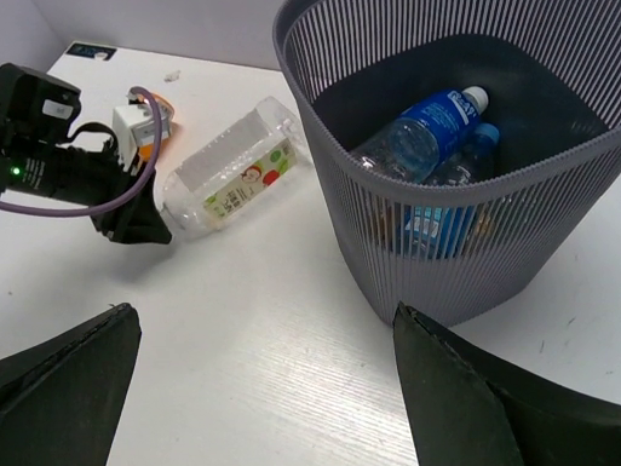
The camera is separated from point 354,101 by 490 mm.
The direct distance between point 344,297 and point 180,334 works out to 203 mm.
A straight line from point 354,101 to point 283,259 would be 215 mm long.
Given point 386,439 and point 344,297, the farther one from the lens is point 344,297.
The range from the camera to point 283,259 is 601 mm.
